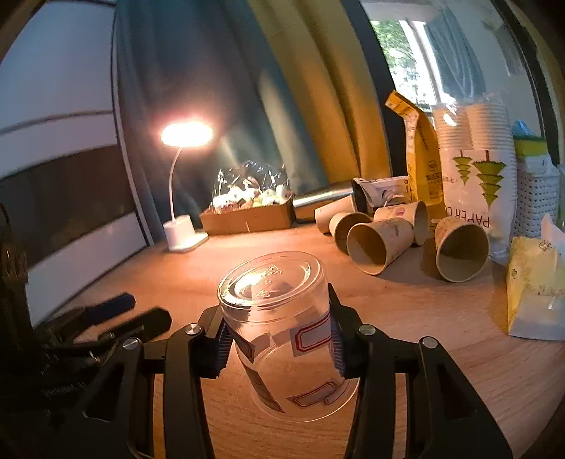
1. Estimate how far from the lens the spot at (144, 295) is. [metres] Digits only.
0.343
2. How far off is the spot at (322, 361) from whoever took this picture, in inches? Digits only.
3.3
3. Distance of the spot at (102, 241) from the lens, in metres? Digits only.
0.491
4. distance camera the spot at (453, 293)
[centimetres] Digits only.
18.1
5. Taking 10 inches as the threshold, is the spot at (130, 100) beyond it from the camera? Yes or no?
Yes
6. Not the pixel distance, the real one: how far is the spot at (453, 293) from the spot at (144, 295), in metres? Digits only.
0.483
